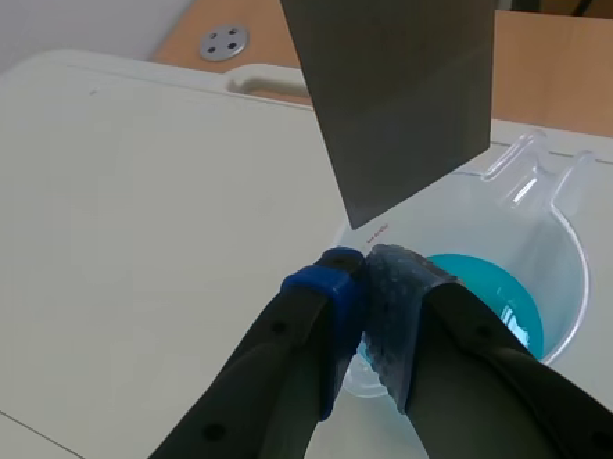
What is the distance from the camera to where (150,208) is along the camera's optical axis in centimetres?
36.2

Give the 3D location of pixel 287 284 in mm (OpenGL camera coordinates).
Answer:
(-3, -10, -97)

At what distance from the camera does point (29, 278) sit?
35.4 centimetres

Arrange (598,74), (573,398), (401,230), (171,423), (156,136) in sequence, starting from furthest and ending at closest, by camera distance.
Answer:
(598,74)
(156,136)
(171,423)
(401,230)
(573,398)

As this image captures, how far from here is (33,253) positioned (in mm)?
366

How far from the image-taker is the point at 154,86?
42.8 centimetres

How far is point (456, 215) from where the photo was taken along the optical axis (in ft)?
0.81

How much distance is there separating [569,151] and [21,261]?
0.35m

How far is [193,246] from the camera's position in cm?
33.8

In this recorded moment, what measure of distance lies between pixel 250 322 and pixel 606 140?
0.747 feet

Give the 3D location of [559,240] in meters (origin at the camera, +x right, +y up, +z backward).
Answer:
(0.133, -0.006, -0.284)

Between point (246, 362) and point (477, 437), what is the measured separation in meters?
0.03

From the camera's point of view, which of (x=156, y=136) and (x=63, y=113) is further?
(x=63, y=113)

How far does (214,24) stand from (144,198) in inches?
22.50

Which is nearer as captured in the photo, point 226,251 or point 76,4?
point 226,251

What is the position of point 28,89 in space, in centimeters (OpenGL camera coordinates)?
(-23.6, 11.9, -46.9)

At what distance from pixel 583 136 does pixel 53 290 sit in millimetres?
335

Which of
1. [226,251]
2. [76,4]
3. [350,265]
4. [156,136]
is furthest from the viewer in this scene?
[76,4]

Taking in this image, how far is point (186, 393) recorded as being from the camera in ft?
0.94

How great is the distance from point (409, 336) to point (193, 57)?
799 millimetres

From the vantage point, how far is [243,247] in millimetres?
329

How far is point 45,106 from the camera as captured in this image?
1.475 ft

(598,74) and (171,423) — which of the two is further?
(598,74)
